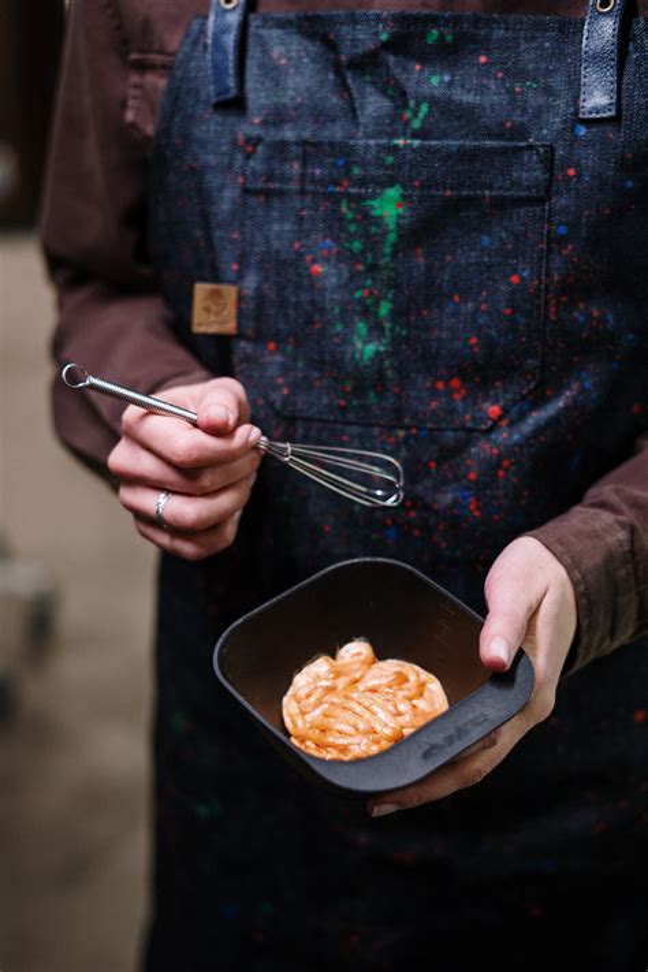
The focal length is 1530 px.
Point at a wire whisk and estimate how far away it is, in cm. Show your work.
Location: (308, 461)
Edges: (62, 371), (401, 491)
Size in pixels = √((401 − 62)² + (491 − 371)²) = 360 px
Real size ≈ 18.9 cm
Depth = focal length × real size / size in pixels = 1530 × 18.9 / 360 = 80.3 cm
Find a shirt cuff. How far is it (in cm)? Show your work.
Location: (594, 578)
Edges: (581, 506), (606, 652)
Size in pixels = √((606 − 581)² + (652 − 506)²) = 148 px
Real size ≈ 7.1 cm
Depth = focal length × real size / size in pixels = 1530 × 7.1 / 148 = 73.4 cm
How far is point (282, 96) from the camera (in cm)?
78.5
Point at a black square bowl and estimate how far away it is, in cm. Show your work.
Location: (391, 635)
Edges: (222, 637), (528, 695)
Size in pixels = √((528 − 222)² + (695 − 637)²) = 311 px
Real size ≈ 14.6 cm
Depth = focal length × real size / size in pixels = 1530 × 14.6 / 311 = 71.8 cm
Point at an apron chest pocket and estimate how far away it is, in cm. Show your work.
Location: (394, 279)
Edges: (241, 282), (544, 271)
Size in pixels = √((544 − 241)² + (282 − 271)²) = 303 px
Real size ≈ 15.4 cm
Depth = focal length × real size / size in pixels = 1530 × 15.4 / 303 = 77.8 cm
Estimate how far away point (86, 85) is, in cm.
86.4
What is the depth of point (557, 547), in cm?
72.3
